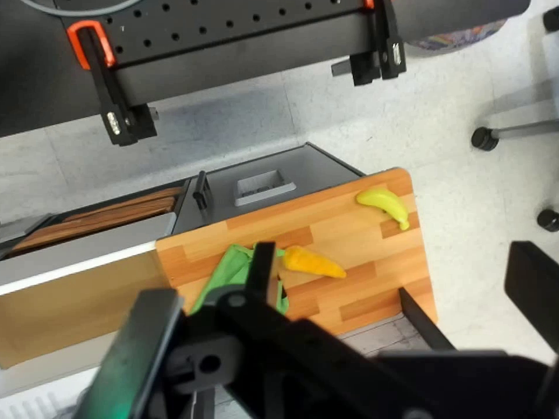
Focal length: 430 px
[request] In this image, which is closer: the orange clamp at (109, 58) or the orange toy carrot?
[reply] orange clamp
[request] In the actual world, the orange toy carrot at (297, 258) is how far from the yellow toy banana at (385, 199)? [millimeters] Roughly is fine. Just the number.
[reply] 156
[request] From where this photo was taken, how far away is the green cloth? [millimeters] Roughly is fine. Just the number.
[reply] 618
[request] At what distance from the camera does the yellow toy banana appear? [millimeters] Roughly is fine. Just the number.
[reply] 635
